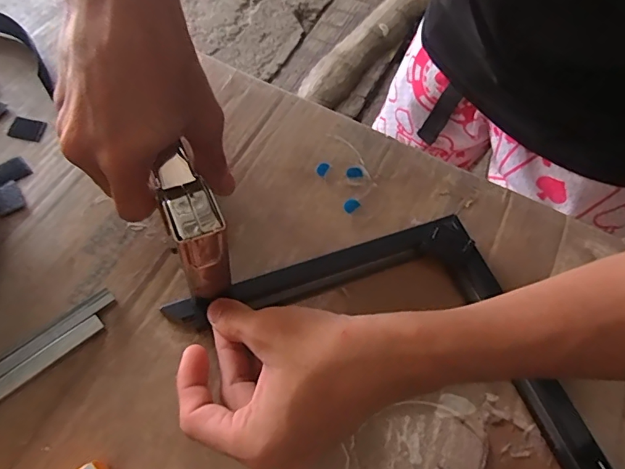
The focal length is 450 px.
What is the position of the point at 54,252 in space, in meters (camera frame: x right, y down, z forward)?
(-0.166, 0.012, 0.280)

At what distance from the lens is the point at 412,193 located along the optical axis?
33.6cm

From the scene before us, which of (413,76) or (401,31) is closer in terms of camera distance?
(413,76)

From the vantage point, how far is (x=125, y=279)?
282mm

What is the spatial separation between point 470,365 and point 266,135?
22.3 centimetres

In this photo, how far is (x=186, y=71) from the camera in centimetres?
21.4

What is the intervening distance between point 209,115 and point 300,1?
162.3 cm

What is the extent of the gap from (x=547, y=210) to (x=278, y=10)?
5.034 ft

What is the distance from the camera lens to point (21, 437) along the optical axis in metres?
0.23

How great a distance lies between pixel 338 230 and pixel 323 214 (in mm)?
16

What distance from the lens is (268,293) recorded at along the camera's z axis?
278 mm

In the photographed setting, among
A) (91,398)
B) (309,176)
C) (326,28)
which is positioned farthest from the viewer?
(326,28)

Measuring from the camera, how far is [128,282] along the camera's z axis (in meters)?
0.28

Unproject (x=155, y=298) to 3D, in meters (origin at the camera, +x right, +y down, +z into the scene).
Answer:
(-0.101, 0.041, 0.282)

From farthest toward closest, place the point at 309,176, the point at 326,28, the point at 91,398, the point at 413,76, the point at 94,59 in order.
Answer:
1. the point at 326,28
2. the point at 413,76
3. the point at 309,176
4. the point at 91,398
5. the point at 94,59

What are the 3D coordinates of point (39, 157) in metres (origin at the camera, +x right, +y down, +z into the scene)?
(-0.197, -0.055, 0.313)

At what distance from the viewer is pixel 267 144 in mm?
341

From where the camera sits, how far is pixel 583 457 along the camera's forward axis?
0.25 m

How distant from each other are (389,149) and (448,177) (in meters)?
0.05

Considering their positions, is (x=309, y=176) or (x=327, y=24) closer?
(x=309, y=176)

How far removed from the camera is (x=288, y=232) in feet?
1.02

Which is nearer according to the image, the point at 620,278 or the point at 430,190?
the point at 620,278

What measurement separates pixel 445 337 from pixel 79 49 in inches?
8.38
